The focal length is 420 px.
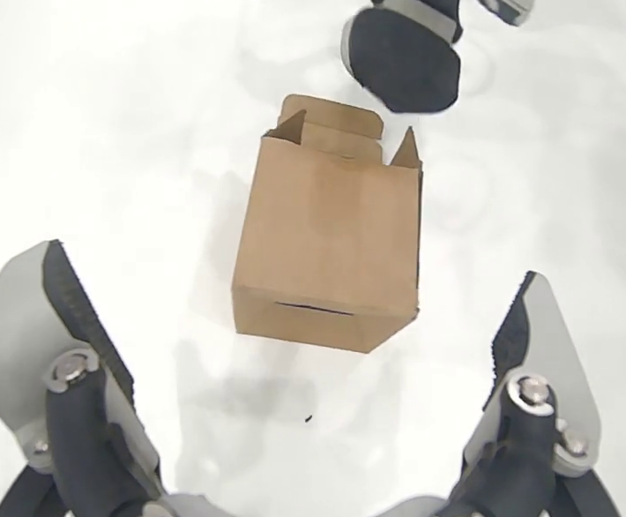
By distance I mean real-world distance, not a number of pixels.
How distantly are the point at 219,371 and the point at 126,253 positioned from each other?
0.09 metres

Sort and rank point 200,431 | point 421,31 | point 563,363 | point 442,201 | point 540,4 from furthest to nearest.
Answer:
point 540,4 → point 442,201 → point 200,431 → point 421,31 → point 563,363

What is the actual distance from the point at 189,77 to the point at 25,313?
0.924 feet

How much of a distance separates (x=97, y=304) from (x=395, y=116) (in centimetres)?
25.2

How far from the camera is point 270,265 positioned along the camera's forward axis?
0.18m

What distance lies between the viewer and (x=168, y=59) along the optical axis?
0.32 meters

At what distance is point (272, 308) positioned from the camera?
197 millimetres

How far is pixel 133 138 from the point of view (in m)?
0.29

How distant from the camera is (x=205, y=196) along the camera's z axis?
0.28m

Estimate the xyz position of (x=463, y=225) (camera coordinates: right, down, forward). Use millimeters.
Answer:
(108, -24, 303)

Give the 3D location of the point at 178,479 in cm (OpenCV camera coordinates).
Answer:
(-6.8, 11.1, 21.0)

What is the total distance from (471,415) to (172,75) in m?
0.31

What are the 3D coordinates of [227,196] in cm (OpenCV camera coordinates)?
(-5.7, -4.1, 28.0)

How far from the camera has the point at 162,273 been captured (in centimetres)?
25.3

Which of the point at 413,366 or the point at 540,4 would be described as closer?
the point at 413,366

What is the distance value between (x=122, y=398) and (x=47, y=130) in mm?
266

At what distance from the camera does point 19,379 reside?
7.4 centimetres

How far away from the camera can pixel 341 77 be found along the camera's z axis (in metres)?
0.34

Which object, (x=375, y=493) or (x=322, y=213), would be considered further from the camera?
(x=375, y=493)

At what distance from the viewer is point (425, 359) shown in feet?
0.85

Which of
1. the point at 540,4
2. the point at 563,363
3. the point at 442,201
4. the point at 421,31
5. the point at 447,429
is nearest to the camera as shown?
the point at 563,363

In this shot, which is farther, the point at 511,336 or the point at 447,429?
the point at 447,429

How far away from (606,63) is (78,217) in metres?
0.50
